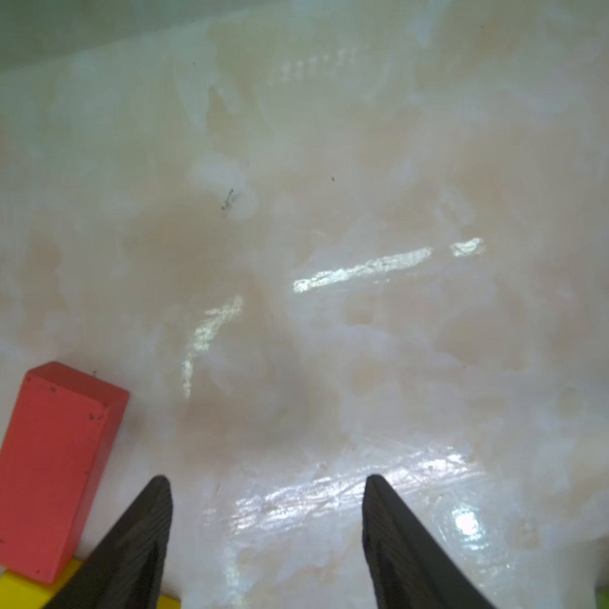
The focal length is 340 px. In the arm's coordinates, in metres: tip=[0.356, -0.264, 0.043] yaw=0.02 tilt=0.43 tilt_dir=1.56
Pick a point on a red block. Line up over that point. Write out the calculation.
Red block: at (68, 413)
Spot straight below the gripper: (269, 443)
Error right in the image ≈ -0.066 m
Error up in the image ≈ 0.015 m
Image right, in the arm's axes = (cos(yaw), sin(yaw)) = (cos(0.02), sin(0.02)) = (1.000, 0.020)
Image up, in the arm's axes = (-sin(yaw), cos(yaw)) = (-0.020, 1.000)
Move = error right × image right + error up × image up = -0.066 × (1.000, 0.020) + 0.015 × (-0.020, 1.000) = (-0.066, 0.014) m
New position = tip + move = (0.356, -0.264) + (-0.066, 0.014) = (0.290, -0.250) m
Length of the move = √((-0.066)² + 0.014²) = 0.067 m
Lined up to begin with (within 0.02 m)? 0.067 ≥ 0.02, so no
